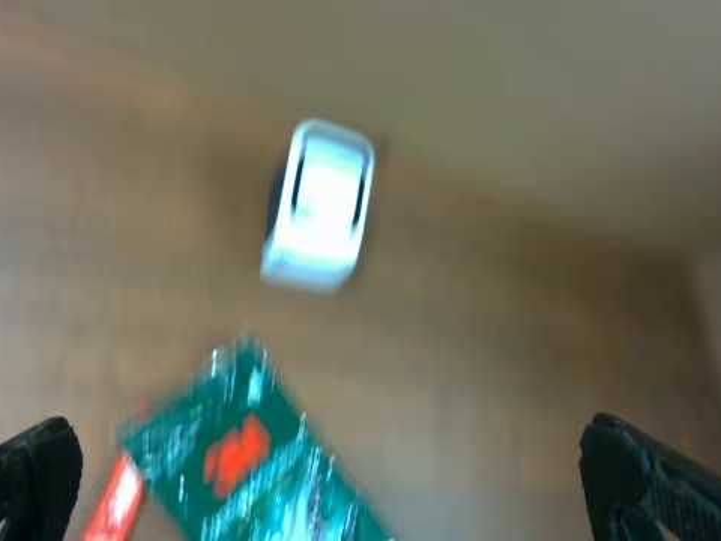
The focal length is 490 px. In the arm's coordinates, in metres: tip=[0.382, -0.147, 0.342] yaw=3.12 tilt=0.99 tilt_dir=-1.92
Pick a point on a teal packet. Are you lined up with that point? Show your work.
Teal packet: at (239, 471)
Spot straight below the gripper: (133, 490)
Error right in the image ≈ 0.081 m
Error up in the image ≈ 0.018 m
Image right, in the arm's axes = (cos(yaw), sin(yaw)) = (cos(3.12), sin(3.12)) = (-1.000, 0.022)
Image up, in the arm's axes = (-sin(yaw), cos(yaw)) = (-0.022, -1.000)
Move = error right × image right + error up × image up = 0.081 × (-1.000, 0.022) + 0.018 × (-0.022, -1.000) = (-0.081, -0.016) m
Target = tip + move = (0.382, -0.147) + (-0.081, -0.016) = (0.301, -0.163) m
Length of the move = √((-0.081)² + (-0.016)²) = 0.083 m
Lined up (within 0.02 m)? 0.083 ≥ 0.02, so no
